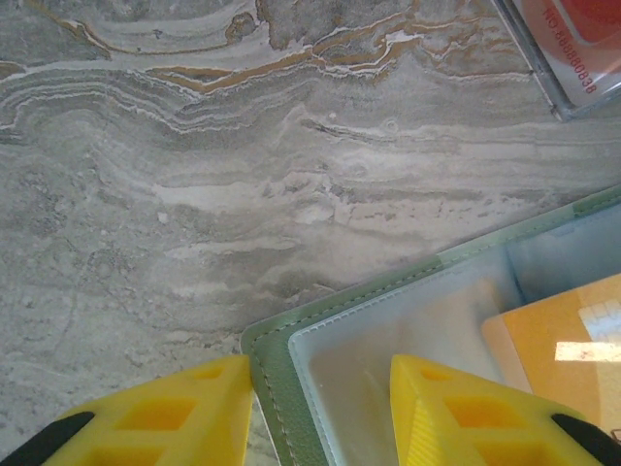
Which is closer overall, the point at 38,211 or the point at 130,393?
the point at 130,393

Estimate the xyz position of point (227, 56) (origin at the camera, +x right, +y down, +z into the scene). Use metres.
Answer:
(-0.024, -0.049, 0.104)

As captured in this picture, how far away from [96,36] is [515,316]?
13.3 centimetres

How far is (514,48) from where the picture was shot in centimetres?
11.6

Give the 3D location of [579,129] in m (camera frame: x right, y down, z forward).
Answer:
(0.082, -0.032, 0.117)

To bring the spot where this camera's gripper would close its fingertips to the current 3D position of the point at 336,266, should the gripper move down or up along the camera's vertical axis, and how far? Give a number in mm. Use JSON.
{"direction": "up", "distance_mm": 26}

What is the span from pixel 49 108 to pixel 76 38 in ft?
0.066

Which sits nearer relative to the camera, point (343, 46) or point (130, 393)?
point (130, 393)

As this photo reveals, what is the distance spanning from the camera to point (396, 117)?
0.357 feet

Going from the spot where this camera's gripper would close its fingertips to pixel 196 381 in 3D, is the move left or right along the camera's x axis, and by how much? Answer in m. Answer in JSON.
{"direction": "left", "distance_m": 0.025}

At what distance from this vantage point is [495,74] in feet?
0.375

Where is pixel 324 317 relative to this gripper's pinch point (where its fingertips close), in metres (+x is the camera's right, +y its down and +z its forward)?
(0.001, -0.013, 0.008)

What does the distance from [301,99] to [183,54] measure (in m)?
0.034

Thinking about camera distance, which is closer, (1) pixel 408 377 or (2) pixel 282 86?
(1) pixel 408 377

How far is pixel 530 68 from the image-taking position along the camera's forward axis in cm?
11.6

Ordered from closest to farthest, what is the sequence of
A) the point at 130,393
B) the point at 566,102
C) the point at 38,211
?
the point at 130,393 < the point at 38,211 < the point at 566,102

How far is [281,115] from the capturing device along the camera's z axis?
10.4 centimetres

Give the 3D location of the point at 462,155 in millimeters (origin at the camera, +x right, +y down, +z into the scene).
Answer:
(43, -23, 111)

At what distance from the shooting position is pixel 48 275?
93 millimetres

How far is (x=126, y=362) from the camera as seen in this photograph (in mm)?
94

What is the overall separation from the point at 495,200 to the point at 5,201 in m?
0.131

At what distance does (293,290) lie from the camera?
0.101 meters

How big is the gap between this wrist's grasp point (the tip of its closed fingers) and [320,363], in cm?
0.6

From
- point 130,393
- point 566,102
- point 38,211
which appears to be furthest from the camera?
point 566,102

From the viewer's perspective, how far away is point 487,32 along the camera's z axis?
0.115m

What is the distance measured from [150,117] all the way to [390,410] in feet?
0.327
